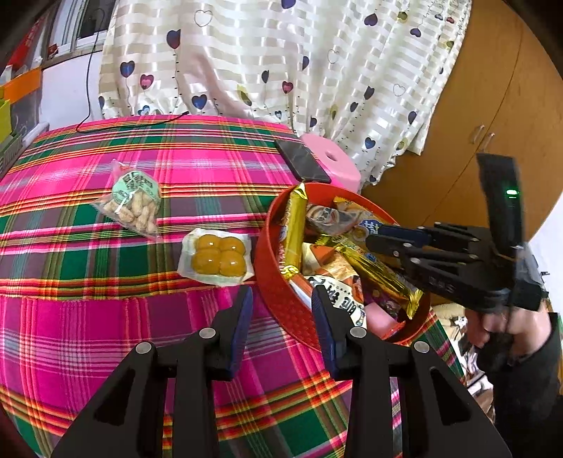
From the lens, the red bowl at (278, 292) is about 17.2 centimeters away.
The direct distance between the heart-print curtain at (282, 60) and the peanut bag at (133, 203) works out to 62.7 centimeters.
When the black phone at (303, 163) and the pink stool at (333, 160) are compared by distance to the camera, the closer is the black phone.
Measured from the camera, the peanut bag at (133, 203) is 18.0 centimeters away.
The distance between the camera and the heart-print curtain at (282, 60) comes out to 50.7 centimeters.
